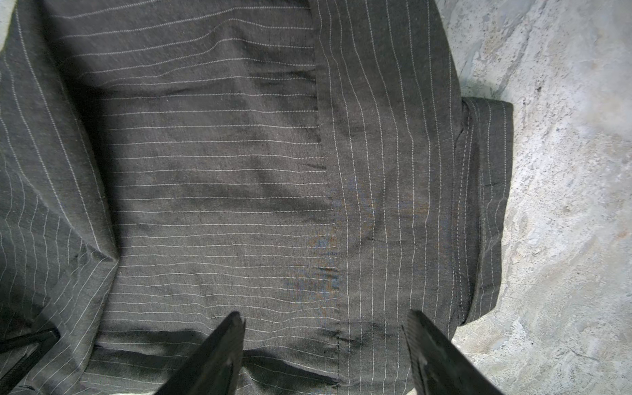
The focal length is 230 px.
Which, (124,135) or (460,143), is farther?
(124,135)

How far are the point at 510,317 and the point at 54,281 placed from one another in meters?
0.477

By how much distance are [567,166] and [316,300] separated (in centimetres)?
23.9

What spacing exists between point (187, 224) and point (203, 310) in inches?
3.88

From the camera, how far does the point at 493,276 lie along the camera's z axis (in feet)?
0.630

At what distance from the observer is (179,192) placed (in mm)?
220

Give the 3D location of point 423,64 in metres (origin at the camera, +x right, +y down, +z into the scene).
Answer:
(0.076, -0.088, 0.157)

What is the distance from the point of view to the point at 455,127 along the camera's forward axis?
16.6 cm

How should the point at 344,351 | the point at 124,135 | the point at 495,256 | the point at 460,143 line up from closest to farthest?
1. the point at 460,143
2. the point at 495,256
3. the point at 124,135
4. the point at 344,351

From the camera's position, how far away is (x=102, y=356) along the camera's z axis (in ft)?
0.921

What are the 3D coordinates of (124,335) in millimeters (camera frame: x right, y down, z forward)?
(-224, 151, 280)

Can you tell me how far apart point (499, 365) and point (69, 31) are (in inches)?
18.69

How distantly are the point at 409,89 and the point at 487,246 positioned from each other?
13.4 cm

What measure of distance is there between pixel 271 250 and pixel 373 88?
0.529 feet

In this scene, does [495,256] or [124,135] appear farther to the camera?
[124,135]

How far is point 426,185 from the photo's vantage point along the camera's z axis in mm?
188

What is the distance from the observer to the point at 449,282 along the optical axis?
0.684 ft

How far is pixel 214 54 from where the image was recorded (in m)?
0.180

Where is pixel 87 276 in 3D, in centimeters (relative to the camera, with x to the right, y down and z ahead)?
(-24.4, 7.8, 25.5)

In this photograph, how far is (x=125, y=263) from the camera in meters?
0.252

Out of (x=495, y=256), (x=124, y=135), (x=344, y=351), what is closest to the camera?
(x=495, y=256)

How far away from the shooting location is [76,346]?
27.6 cm

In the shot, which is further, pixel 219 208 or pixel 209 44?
pixel 219 208
